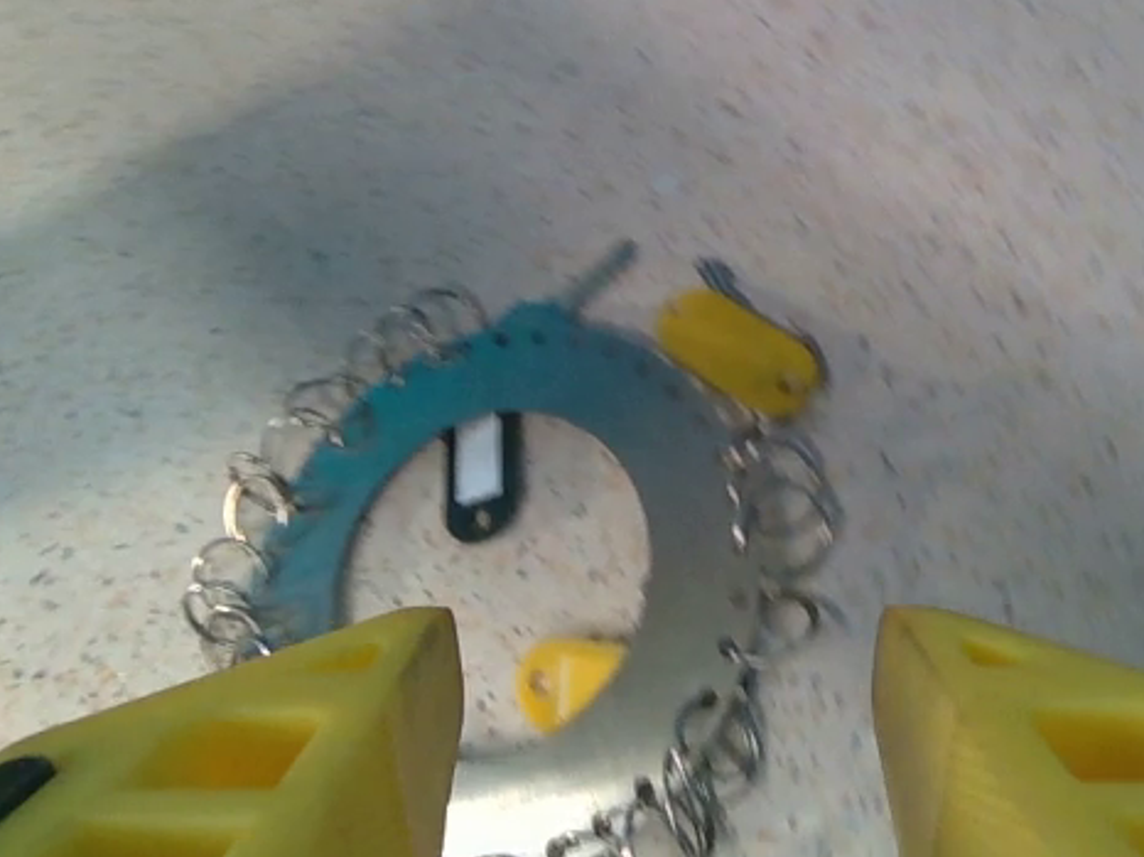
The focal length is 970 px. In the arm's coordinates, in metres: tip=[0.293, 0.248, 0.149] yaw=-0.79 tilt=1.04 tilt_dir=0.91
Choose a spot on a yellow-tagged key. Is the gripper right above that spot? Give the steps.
Yellow-tagged key: pixel (563, 671)
Going straight down, the gripper lands at: (807, 789)
Offset right in the image ~ -0.055 m
Offset up in the image ~ 0.027 m
Image right, in the arm's axes = (cos(yaw), sin(yaw)) = (cos(-0.79), sin(-0.79)) = (0.704, -0.710)
Image up, in the arm's axes = (-sin(yaw), cos(yaw)) = (0.710, 0.704)
Move = offset right * image right + offset up * image up = -0.055 * (0.704, -0.710) + 0.027 * (0.710, 0.704) = (-0.020, 0.058) m
Goal = tip + move = (0.293, 0.248) + (-0.020, 0.058) = (0.273, 0.306) m
Distance to move = sqrt((-0.020)**2 + 0.058**2) = 0.061 m
Lined up (within 0.02 m)? 0.061 >= 0.02, so no
